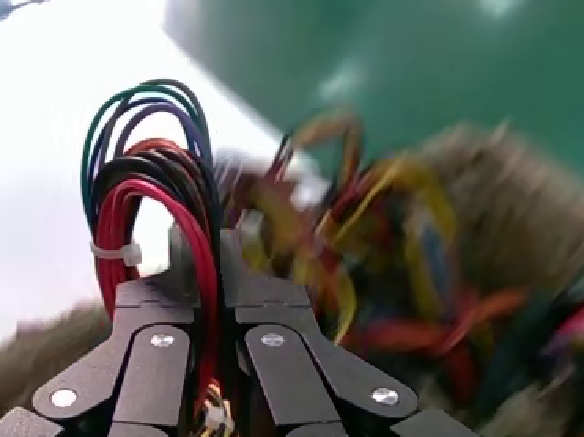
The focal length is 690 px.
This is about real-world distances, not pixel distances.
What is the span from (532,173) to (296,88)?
1599mm

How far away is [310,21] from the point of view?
2.068m

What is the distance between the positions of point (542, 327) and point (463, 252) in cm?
5.4

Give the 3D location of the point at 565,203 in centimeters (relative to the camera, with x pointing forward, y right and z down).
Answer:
(27.5, 9.8, -0.5)

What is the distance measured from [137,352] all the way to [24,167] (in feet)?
2.089

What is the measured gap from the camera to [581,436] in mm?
231

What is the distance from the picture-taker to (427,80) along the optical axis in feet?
6.054

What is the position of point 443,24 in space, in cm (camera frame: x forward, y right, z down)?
(201.9, 39.9, -53.3)

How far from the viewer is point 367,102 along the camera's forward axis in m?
1.790

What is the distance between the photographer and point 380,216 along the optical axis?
0.818 ft

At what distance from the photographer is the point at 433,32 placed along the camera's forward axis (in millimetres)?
1995

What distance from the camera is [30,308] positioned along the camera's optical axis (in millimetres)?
564

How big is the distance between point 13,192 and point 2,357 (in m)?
0.492

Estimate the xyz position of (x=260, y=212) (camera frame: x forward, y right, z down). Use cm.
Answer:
(23.1, -1.1, -0.2)

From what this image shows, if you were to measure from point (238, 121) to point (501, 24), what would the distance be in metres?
1.472

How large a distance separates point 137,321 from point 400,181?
142mm

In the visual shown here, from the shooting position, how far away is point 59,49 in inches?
33.14

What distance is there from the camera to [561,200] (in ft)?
0.905
